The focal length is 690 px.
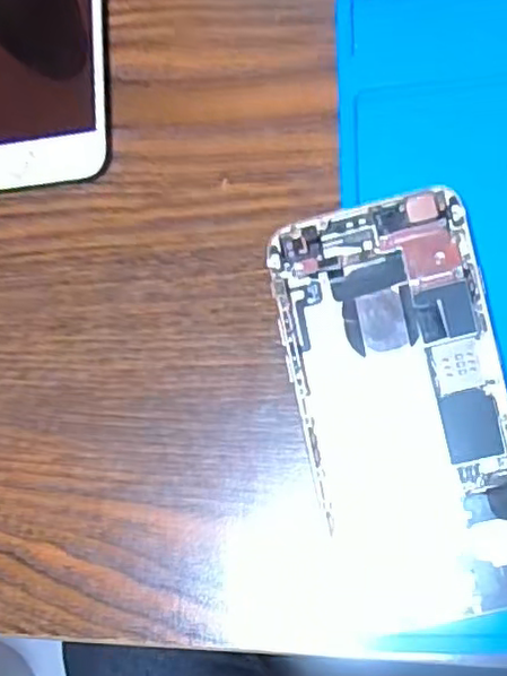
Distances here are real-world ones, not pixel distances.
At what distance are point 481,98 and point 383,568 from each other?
0.159 meters

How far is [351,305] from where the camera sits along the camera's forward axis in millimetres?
235

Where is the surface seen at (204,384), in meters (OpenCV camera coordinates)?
(-0.016, 0.018, 0.251)

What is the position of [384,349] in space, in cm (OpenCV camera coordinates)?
(4.3, 0.4, 22.7)

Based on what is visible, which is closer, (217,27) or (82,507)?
(82,507)

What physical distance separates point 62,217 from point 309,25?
0.111 meters

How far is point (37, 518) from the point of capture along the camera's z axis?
25.8 cm

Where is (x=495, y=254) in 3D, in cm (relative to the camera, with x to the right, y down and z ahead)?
(7.9, -2.7, 22.5)

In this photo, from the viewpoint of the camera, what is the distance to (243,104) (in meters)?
0.271

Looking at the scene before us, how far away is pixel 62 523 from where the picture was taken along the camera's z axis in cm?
25.3

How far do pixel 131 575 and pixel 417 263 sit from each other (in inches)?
5.66

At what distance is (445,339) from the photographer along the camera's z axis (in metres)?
0.219

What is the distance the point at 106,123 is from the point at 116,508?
0.138 m

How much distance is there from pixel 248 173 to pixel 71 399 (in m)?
0.102

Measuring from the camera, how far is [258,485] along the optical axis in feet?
0.766

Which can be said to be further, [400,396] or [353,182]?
[353,182]

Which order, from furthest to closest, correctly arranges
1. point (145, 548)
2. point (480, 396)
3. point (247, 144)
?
point (247, 144) > point (145, 548) > point (480, 396)

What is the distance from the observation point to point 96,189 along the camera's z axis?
28.0 cm

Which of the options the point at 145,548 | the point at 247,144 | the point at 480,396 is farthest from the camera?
the point at 247,144

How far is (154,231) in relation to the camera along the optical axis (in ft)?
0.884

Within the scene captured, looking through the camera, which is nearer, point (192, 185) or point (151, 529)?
point (151, 529)

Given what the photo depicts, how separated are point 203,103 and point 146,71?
0.026 m

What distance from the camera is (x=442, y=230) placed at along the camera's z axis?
0.228 m
